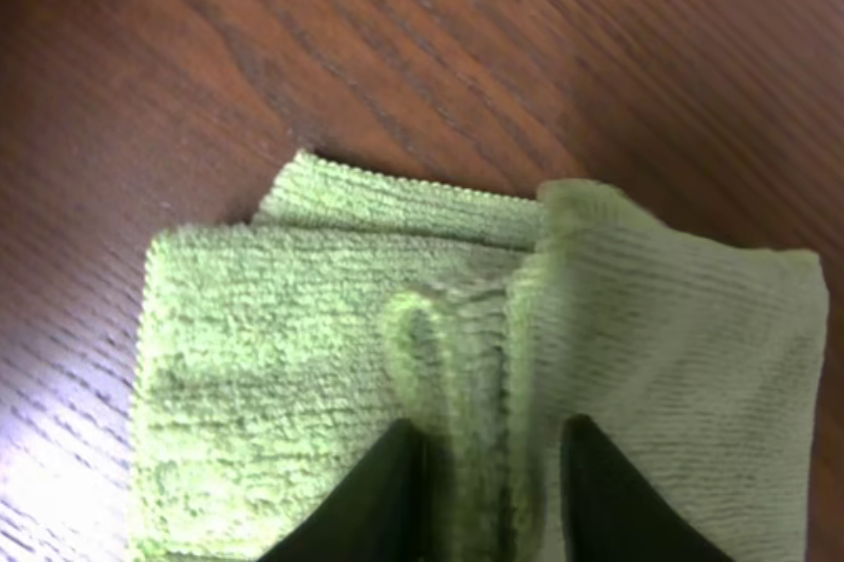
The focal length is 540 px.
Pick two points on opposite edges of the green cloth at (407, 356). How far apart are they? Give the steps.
Physical size ≈ 19.3 cm
Endpoints: (141, 356), (821, 358)
Size in pixels = √((821 - 141)² + (358 - 356)²) = 680 px
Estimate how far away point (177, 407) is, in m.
0.122
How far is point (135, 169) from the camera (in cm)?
13.9
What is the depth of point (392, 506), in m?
0.068
